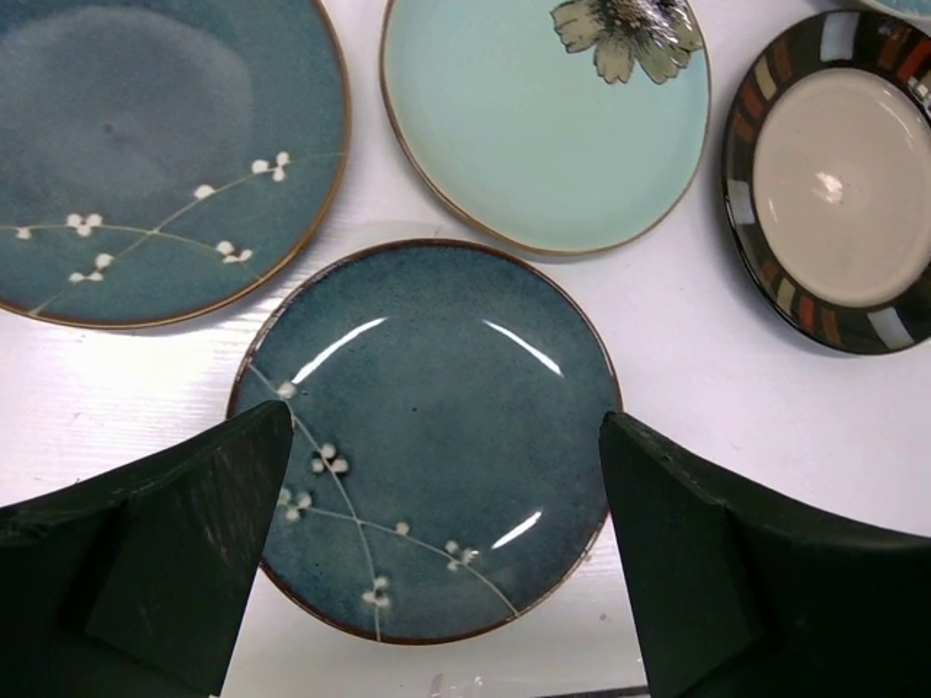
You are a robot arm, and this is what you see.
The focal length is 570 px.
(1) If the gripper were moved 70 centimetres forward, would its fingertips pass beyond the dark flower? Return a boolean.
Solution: True
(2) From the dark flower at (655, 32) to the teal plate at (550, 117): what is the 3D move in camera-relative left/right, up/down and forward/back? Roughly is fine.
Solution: Left 6 centimetres, down 6 centimetres and back 1 centimetre.
